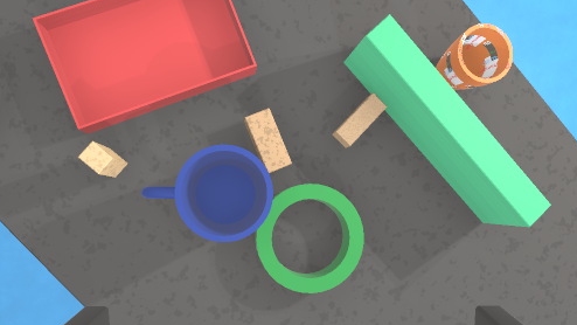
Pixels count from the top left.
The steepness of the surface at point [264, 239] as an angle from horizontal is 0°.
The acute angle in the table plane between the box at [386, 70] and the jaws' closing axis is 48°.
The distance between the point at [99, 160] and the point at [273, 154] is 152 mm.
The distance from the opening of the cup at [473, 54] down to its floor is 54 mm.
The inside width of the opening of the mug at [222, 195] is 68 mm.
